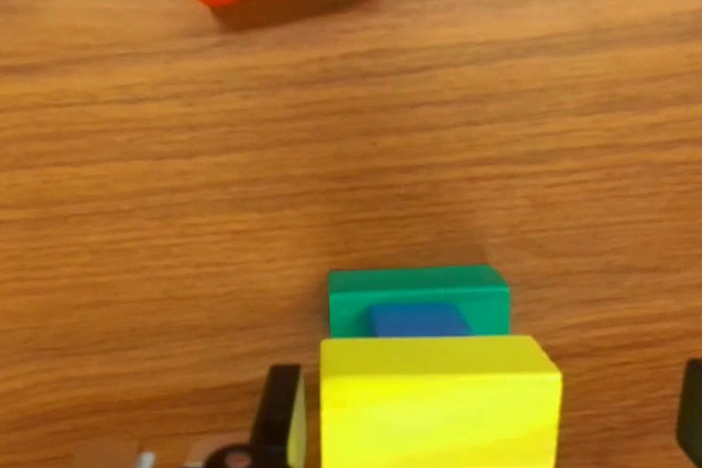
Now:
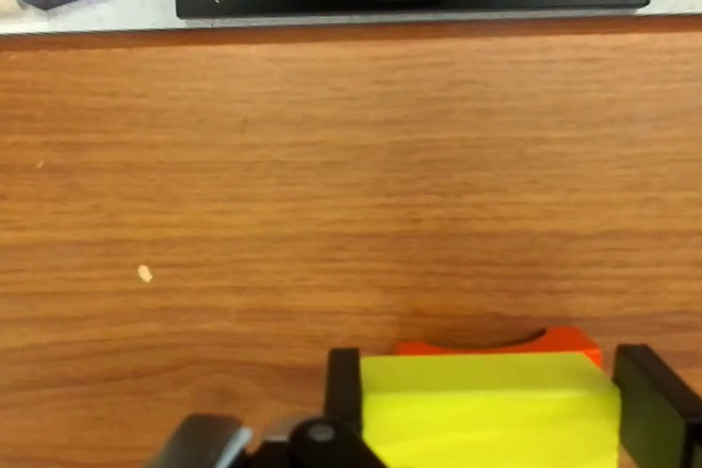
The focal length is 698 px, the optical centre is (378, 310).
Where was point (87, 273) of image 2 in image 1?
out of view
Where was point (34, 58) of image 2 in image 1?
out of view
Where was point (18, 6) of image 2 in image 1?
out of view
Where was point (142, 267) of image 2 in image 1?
out of view
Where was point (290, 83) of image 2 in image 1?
out of view
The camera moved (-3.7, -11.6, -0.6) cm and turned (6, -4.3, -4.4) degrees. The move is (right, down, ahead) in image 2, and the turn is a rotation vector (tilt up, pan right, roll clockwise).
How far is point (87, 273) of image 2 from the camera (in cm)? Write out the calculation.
Match in image 1: out of view, so can't triangulate
Depth by eye ≈ 23.8 cm
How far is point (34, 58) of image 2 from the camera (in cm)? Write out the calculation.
Match in image 1: out of view, so can't triangulate
Depth by eye ≈ 22.6 cm
